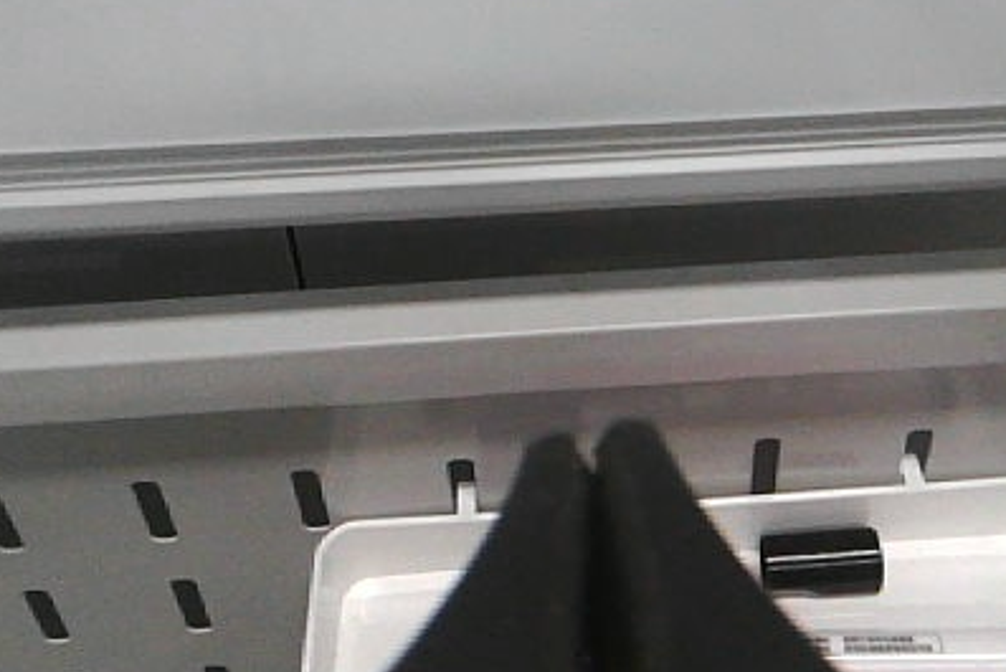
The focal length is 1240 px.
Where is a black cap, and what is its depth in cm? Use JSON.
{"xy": [824, 559], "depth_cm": 32.9}
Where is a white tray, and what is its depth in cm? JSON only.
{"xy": [976, 551], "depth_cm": 33.3}
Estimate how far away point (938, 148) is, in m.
0.254
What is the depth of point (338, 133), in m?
0.245
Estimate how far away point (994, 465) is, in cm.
33.4
